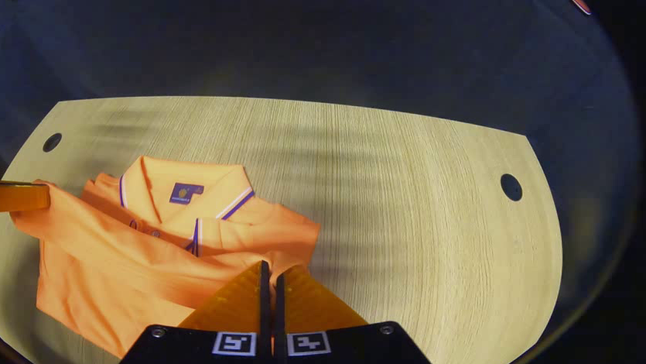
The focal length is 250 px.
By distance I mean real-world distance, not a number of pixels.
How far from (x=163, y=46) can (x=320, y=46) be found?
213 millimetres

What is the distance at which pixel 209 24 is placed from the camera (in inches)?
8.38

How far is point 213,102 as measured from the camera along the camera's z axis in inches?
12.86

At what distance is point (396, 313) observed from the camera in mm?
204

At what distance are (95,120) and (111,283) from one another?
1.075 ft

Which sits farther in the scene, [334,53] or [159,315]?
[334,53]

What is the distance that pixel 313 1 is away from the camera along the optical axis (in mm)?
193

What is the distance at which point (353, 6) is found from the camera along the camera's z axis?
0.649 ft

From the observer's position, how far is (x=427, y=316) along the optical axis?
204mm

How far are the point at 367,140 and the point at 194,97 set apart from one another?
27.3 centimetres

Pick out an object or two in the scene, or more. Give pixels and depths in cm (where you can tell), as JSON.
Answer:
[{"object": "table", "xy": [404, 201], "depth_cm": 27.3}, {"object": "collar", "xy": [185, 190], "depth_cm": 23.6}, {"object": "shirt", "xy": [118, 263]}]

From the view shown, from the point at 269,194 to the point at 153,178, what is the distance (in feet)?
0.46

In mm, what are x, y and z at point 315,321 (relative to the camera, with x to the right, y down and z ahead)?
(1, 66, 89)

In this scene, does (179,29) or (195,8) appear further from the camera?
(179,29)

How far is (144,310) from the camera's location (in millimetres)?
163

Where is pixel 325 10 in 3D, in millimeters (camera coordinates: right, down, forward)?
(15, -202, 204)

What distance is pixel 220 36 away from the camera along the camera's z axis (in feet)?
0.77

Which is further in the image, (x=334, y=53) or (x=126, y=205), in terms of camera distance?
(x=334, y=53)
